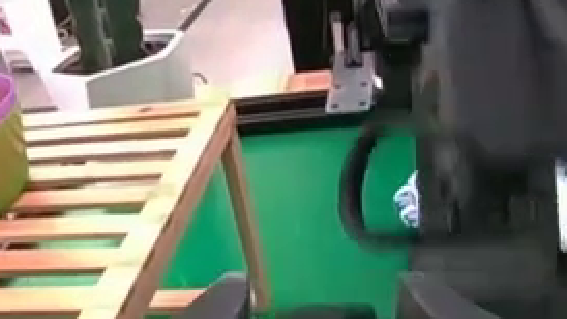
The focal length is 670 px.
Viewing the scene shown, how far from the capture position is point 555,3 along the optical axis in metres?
0.204

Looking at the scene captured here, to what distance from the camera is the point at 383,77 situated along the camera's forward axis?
2.461 feet

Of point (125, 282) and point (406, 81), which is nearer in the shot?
point (125, 282)

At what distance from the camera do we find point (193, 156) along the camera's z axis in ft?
1.199

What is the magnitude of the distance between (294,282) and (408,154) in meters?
0.212

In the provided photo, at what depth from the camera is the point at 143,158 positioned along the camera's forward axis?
0.380m

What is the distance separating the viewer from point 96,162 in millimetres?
379

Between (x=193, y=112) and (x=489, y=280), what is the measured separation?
25.3 cm

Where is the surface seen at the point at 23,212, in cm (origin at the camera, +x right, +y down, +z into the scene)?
(-13.5, 2.8, 34.4)

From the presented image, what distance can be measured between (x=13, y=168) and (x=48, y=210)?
0.094ft

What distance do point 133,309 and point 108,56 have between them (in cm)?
41.2

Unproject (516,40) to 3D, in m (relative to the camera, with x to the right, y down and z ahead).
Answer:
(0.070, -0.036, 0.206)

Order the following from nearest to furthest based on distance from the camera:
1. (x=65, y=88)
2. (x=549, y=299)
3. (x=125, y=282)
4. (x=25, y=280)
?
(x=549, y=299) < (x=125, y=282) < (x=25, y=280) < (x=65, y=88)

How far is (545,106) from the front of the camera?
0.203 meters

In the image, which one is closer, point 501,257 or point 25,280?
point 501,257

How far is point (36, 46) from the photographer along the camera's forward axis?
3719 millimetres

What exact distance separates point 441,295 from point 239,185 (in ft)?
1.168

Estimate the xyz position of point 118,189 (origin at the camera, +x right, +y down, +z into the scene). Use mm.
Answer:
(-86, 16, 346)

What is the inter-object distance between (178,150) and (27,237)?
0.318 ft

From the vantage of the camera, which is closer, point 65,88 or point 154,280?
point 154,280

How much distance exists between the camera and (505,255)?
8.21 inches

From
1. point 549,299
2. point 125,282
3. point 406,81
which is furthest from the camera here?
point 406,81

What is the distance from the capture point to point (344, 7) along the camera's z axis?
109.0 centimetres
